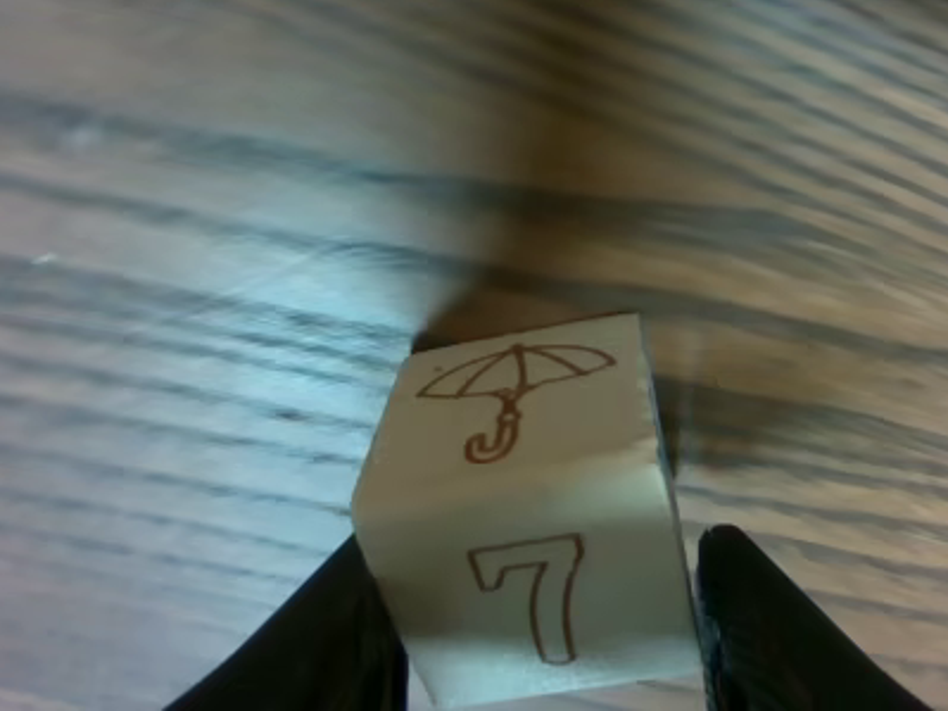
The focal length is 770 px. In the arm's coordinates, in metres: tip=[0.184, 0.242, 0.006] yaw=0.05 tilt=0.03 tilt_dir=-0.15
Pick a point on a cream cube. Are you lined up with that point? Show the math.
Cream cube: at (528, 495)
Where the gripper would land: (571, 563)
Gap right in the image ~ -0.004 m
Gap up in the image ~ 0.022 m
Image right, in the arm's axes = (cos(yaw), sin(yaw)) = (cos(0.05), sin(0.05)) = (0.999, 0.050)
Image up, in the arm's axes = (-sin(yaw), cos(yaw)) = (-0.050, 0.999)
Move = gap right * image right + gap up * image up = -0.004 * (0.999, 0.050) + 0.022 * (-0.050, 0.999) = (-0.005, 0.022) m
New position = tip + move = (0.184, 0.242) + (-0.005, 0.022) = (0.179, 0.264) m
Distance to move = sqrt((-0.005)**2 + 0.022**2) = 0.023 m
Lined up (within 0.02 m)? 0.023 >= 0.02, so no
